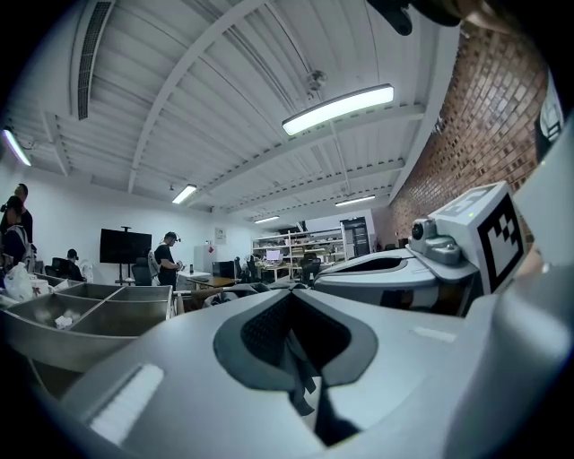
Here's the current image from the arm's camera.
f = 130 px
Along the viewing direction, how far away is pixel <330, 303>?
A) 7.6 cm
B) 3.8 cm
A) 7.6 cm
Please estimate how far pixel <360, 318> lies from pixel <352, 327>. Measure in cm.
0.8 cm.
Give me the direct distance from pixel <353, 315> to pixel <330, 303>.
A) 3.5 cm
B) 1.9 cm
B) 1.9 cm
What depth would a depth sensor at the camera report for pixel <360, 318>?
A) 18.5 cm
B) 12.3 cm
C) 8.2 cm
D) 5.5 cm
D) 5.5 cm
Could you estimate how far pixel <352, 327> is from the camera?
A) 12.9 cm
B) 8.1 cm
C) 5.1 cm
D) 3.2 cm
C) 5.1 cm
